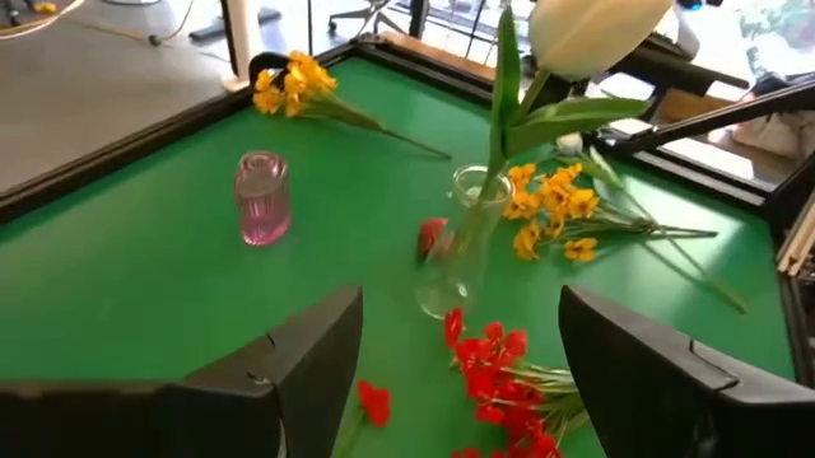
If this photo were mirrored horizontally, on which side of the green leaf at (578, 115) would the gripper appear, left or right?
Answer: Right
Held up as a printed transparency and seen from its printed side, which side of the green leaf would the pink ribbed vase be on, left or right?
Answer: Left
